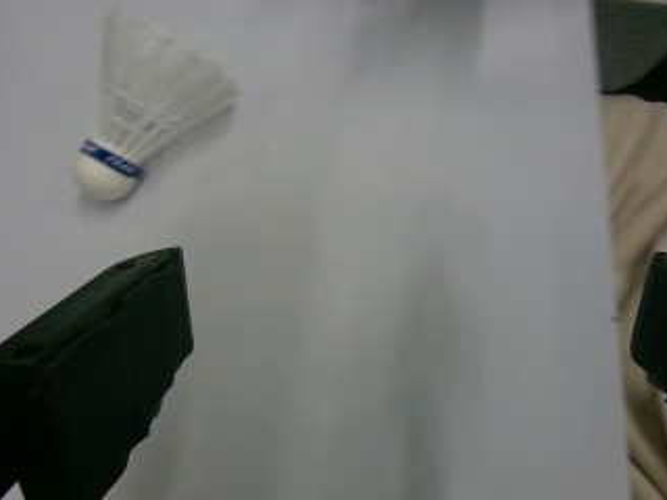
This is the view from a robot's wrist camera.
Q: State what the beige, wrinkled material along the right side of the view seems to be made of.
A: It seems to be made of fabric.
Q: Give me the range from the camera to the spot at pixel <401, 207>. In centimetres, please. A rough figure will do.
A: Roughly 21 cm.
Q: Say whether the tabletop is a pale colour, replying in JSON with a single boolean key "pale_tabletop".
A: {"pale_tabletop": true}
Q: Give me the depth of the shuttlecock at <140, 107>. In centimetres, please. A rough figure will do.
A: Its depth is about 20 cm.
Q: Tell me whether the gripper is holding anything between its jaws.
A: No, there is nothing held between the jaws.
